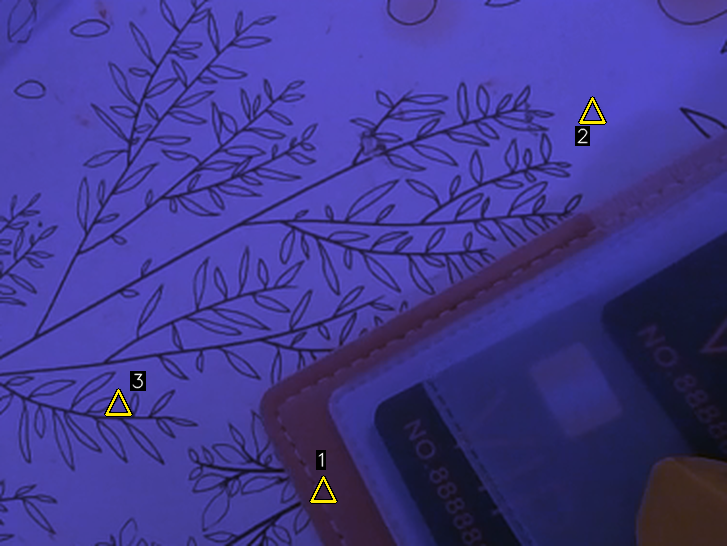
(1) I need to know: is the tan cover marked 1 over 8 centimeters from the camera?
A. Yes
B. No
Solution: A.
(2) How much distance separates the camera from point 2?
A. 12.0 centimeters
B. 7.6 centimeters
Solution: A.
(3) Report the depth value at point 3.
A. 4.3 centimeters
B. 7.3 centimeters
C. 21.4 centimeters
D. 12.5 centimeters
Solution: D.
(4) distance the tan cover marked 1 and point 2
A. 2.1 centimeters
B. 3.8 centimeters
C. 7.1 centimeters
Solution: C.
